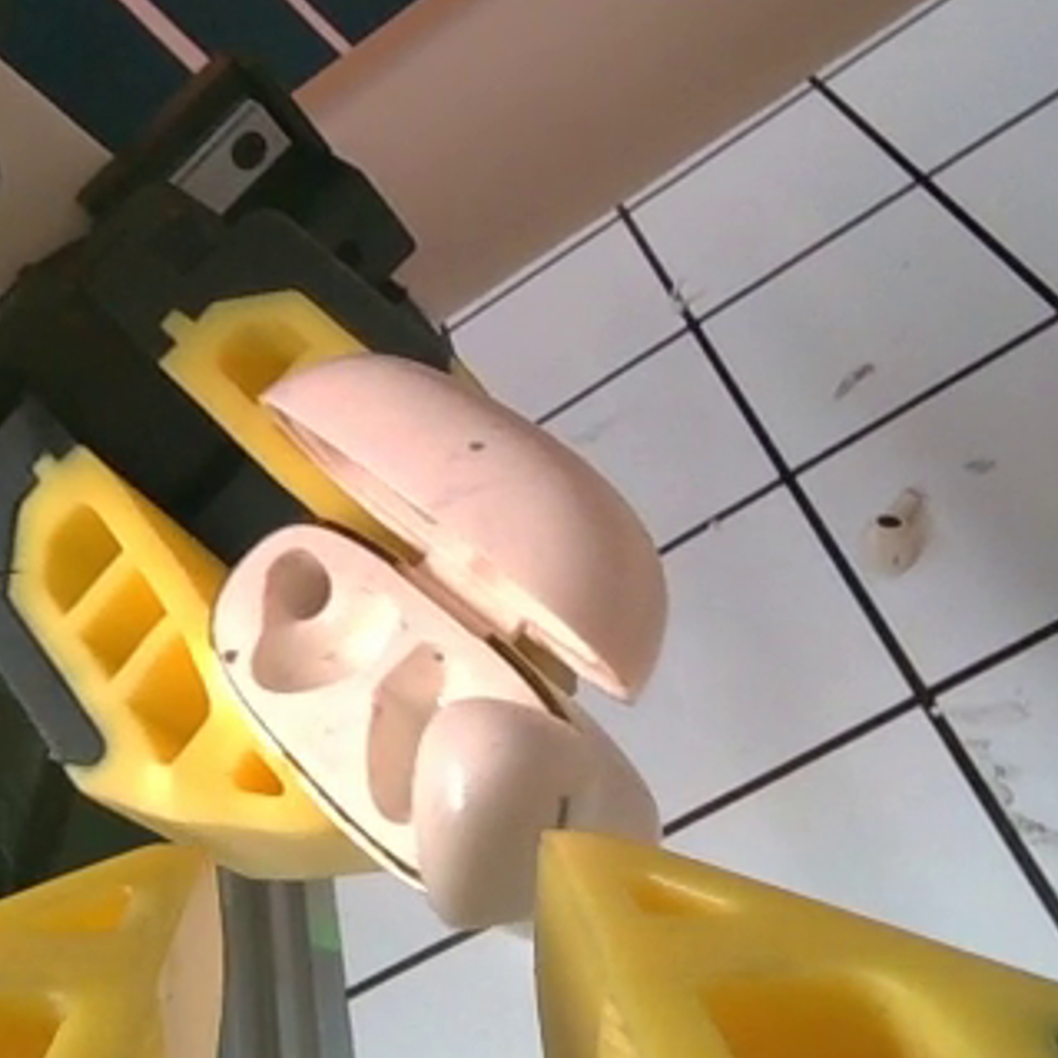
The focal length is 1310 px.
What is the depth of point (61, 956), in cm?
7.2
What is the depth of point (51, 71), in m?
0.63
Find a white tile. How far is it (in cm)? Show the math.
Pixel: (887, 310)
Opposite edges: (750, 398), (986, 249)
Span in pixels = sqrt((986 - 750)^2 + (398 - 249)^2) = 279 px
Real span ≈ 9.4 cm
Depth = focal length * real span / span in pixels = 1310 * 9.4 / 279 = 44.1 cm
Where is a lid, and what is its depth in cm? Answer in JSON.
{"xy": [519, 525], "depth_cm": 12.1}
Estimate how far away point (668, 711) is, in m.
0.41
